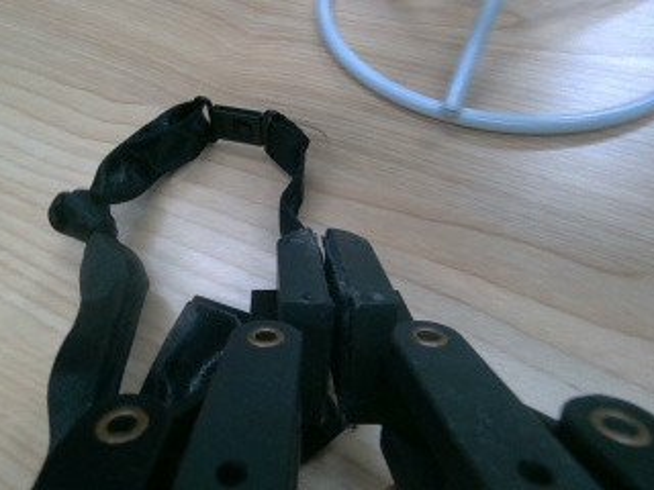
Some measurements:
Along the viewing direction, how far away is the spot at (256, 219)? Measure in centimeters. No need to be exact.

~13 centimeters

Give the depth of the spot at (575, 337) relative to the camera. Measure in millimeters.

~108 millimeters

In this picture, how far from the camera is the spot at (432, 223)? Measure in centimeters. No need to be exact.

~12 centimeters

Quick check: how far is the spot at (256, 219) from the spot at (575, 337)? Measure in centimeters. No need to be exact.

~8 centimeters

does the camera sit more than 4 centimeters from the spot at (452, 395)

Yes

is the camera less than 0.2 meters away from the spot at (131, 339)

Yes

